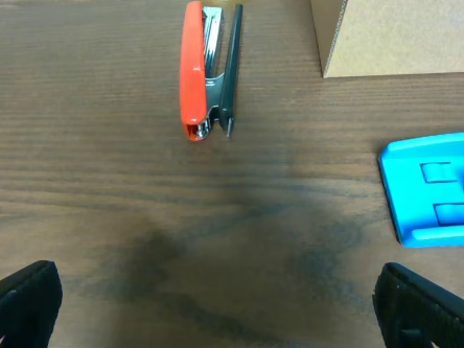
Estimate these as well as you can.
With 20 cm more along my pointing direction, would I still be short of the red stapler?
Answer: No.
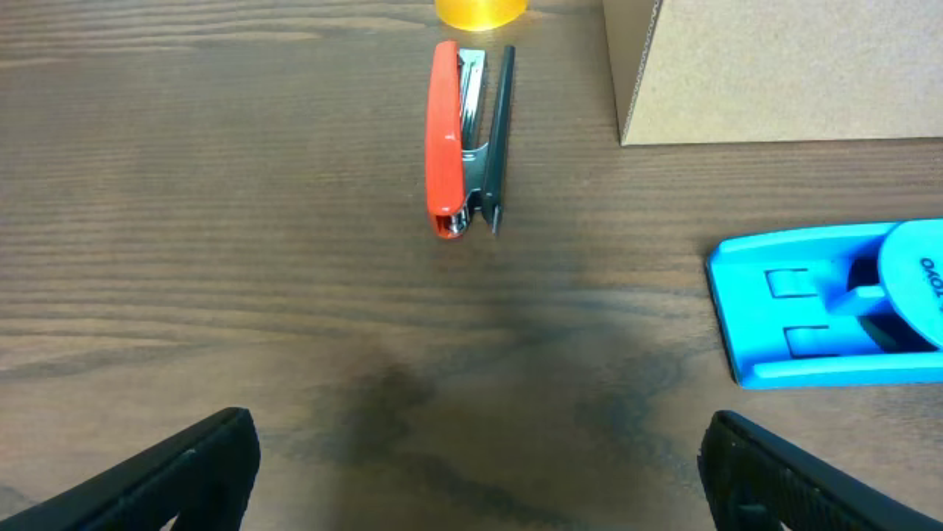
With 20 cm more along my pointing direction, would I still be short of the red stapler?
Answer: No.
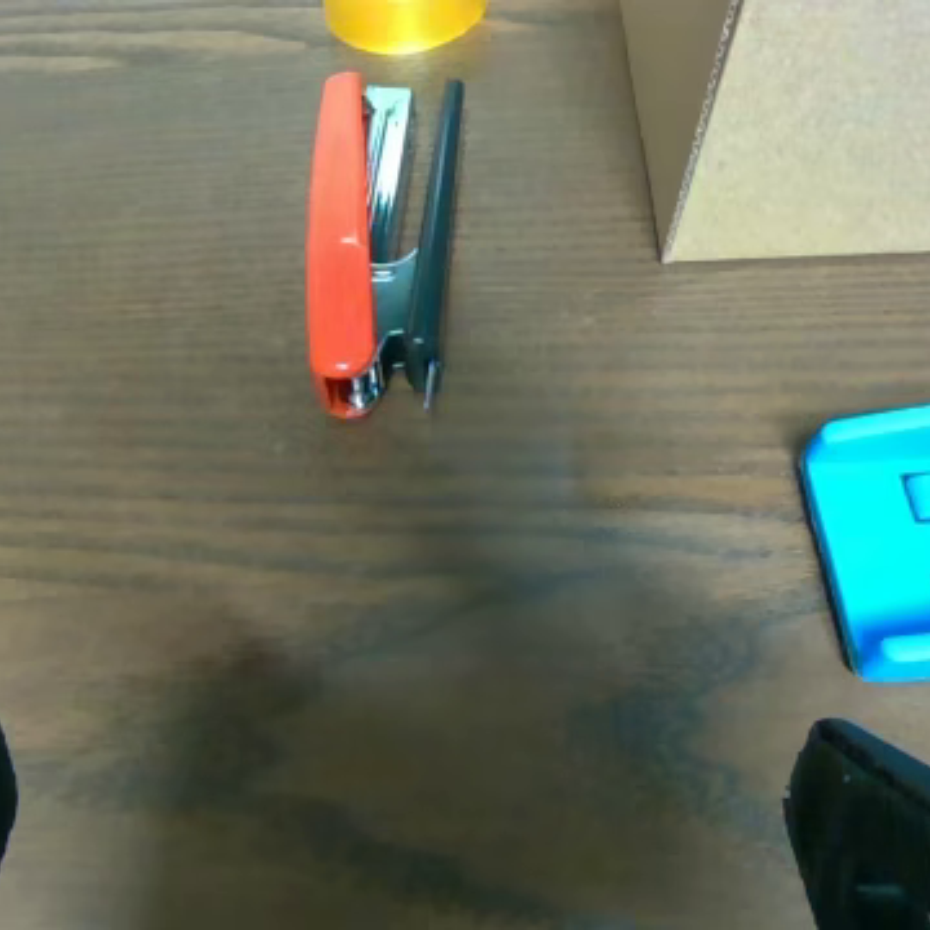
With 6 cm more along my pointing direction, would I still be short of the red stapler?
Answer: Yes.
